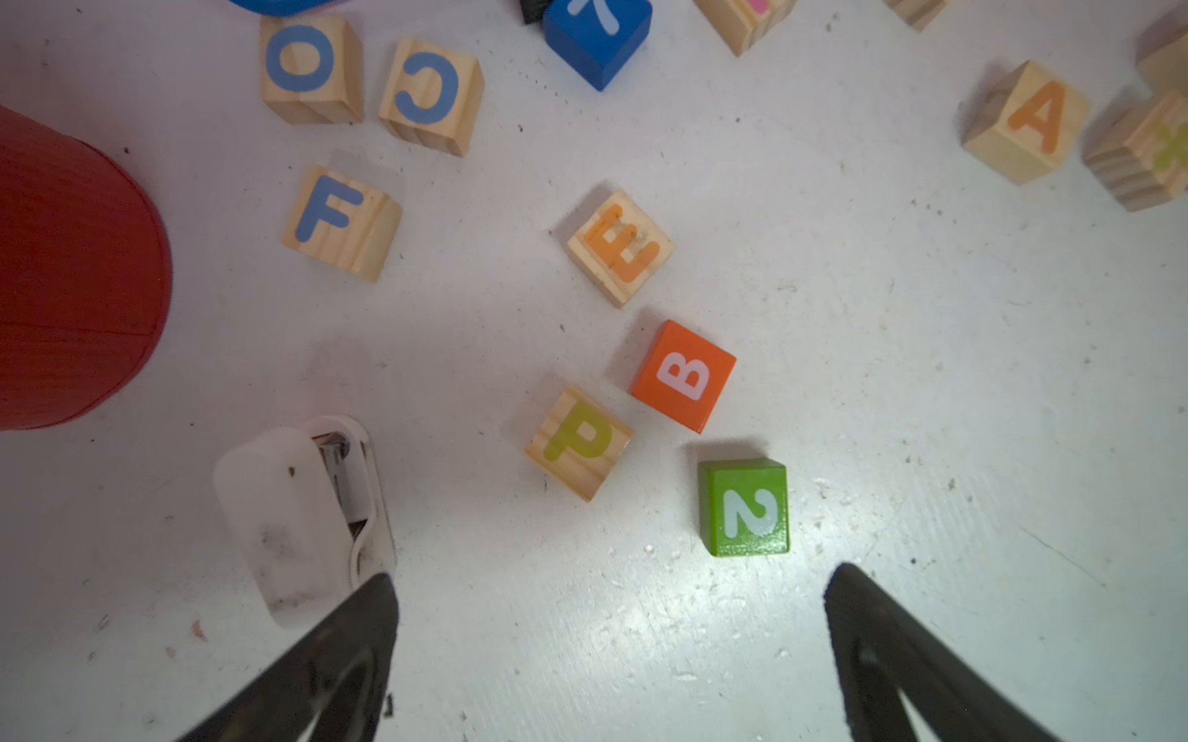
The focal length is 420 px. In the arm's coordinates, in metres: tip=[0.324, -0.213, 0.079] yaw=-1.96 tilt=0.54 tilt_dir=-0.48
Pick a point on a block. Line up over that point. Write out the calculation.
Block: pixel (579, 441)
Where the gripper would land: (586, 513)
Gap right in the image ≈ -0.004 m
Gap up in the image ≈ 0.028 m
Image right, in the arm's axes = (cos(yaw), sin(yaw)) = (cos(-1.96), sin(-1.96)) = (-0.379, -0.925)
Image up, in the arm's axes = (-sin(yaw), cos(yaw)) = (0.925, -0.379)
Move = gap right · image right + gap up · image up = -0.004 · (-0.379, -0.925) + 0.028 · (0.925, -0.379) = (0.027, -0.007) m
Target = tip + move = (0.324, -0.213) + (0.027, -0.007) = (0.351, -0.220) m
Length of the move = √(0.027² + (-0.007)²) = 0.028 m
Lined up already (within 0.02 m)? 0.028 ≥ 0.02, so no
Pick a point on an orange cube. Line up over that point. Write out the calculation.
Orange cube: pixel (687, 369)
Where the gripper would land: (586, 513)
Gap right in the image ≈ 0.036 m
Gap up in the image ≈ 0.052 m
Image right, in the arm's axes = (cos(yaw), sin(yaw)) = (cos(-1.96), sin(-1.96)) = (-0.379, -0.925)
Image up, in the arm's axes = (-sin(yaw), cos(yaw)) = (0.925, -0.379)
Move = gap right · image right + gap up · image up = 0.036 · (-0.379, -0.925) + 0.052 · (0.925, -0.379) = (0.034, -0.053) m
Target = tip + move = (0.324, -0.213) + (0.034, -0.053) = (0.358, -0.266) m
Length of the move = √(0.034² + (-0.053)²) = 0.063 m
Lined up already (within 0.02 m)? 0.063 ≥ 0.02, so no
